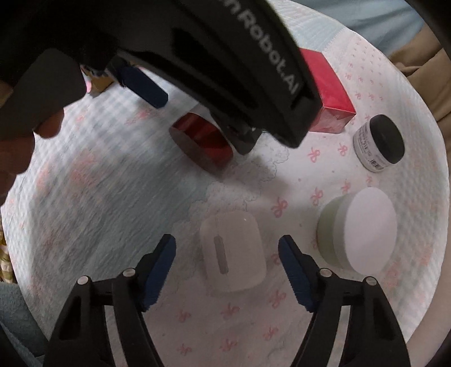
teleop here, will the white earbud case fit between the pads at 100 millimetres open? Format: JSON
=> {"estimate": true}
